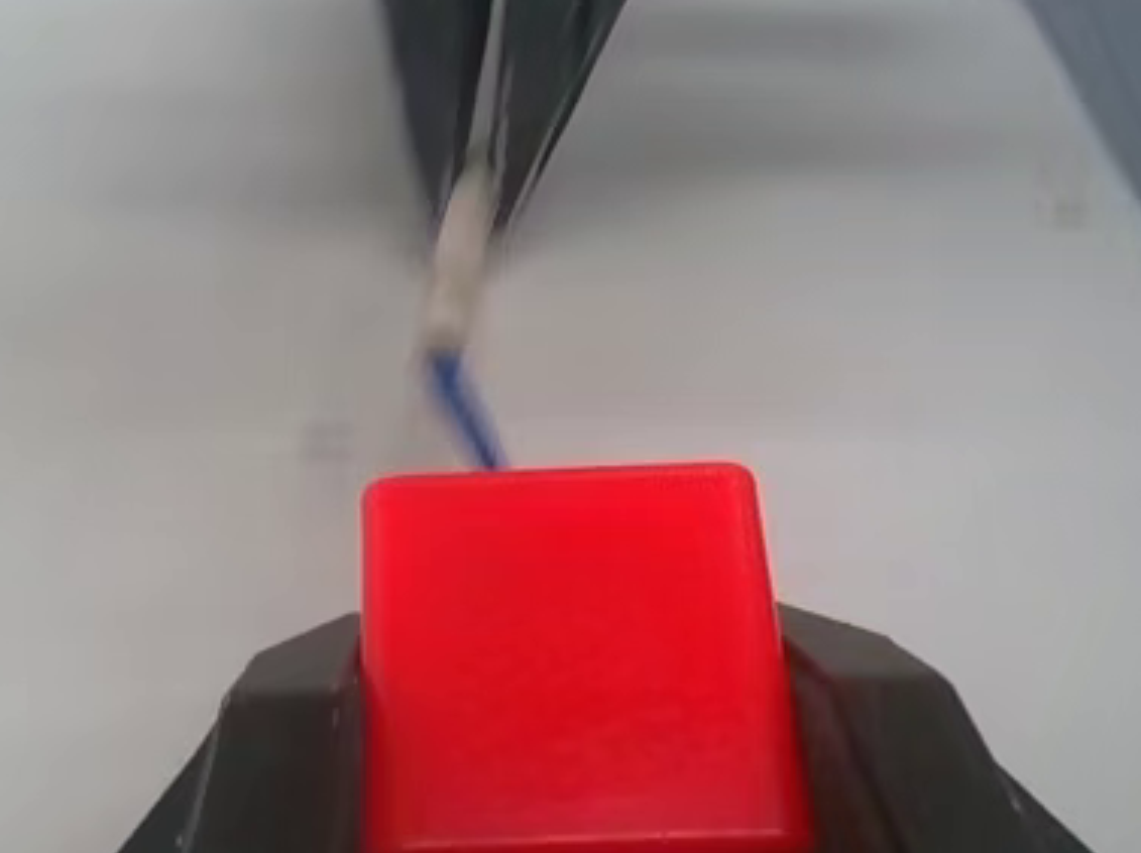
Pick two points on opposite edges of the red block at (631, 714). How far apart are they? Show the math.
Actual size ≈ 2.8 cm
Edges: (369, 723), (792, 709)
Size in pixels = √((792 − 369)² + (723 − 709)²) = 423 px
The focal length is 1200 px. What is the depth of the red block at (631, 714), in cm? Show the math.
Depth = focal length × actual size ÷ size in pixels = 1200 × 2.8 ÷ 423 = 7.9 cm
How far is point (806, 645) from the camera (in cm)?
8.3
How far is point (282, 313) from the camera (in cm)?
13.9
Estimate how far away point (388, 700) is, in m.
0.081
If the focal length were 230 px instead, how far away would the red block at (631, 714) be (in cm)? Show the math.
Depth = focal length × actual size ÷ size in pixels = 230 × 2.8 ÷ 423 = 1.5 cm
